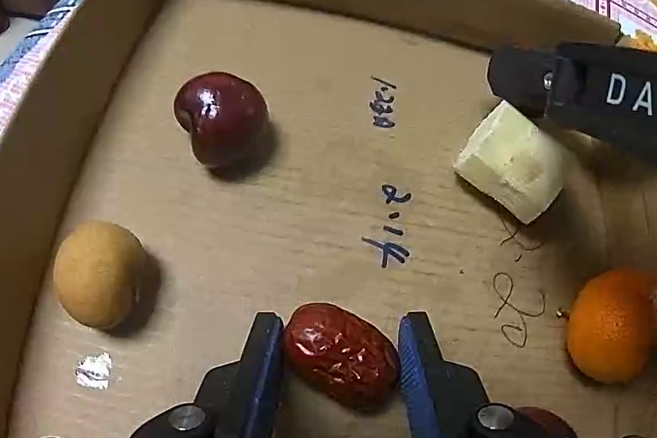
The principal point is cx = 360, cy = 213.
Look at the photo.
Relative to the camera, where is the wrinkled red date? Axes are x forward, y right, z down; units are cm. [11.3, 0.0, 4.0]
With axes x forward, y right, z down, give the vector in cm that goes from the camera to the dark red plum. [13.4, -3.4, -2.4]
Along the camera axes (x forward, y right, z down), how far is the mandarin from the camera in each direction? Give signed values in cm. [11.8, 7.9, 3.5]
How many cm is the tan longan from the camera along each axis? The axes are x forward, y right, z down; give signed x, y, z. [10.9, -6.0, 1.8]
